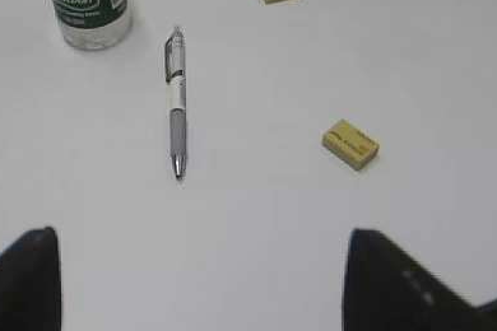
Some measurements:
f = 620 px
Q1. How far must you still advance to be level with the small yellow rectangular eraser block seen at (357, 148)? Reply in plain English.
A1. 28 centimeters along the approach axis.

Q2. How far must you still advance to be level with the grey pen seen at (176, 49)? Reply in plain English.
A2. 37 centimeters along the approach axis.

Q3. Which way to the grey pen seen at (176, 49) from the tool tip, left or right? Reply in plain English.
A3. Left for the grey pen seen at (176, 49).

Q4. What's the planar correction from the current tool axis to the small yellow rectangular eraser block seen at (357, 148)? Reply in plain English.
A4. Move the gripper 11 centimeters to the right and 10 centimeters down.

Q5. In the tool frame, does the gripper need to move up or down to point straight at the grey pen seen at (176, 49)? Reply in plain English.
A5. In the gripper's frame, pointing straight at the grey pen seen at (176, 49) requires the gripper to move down.

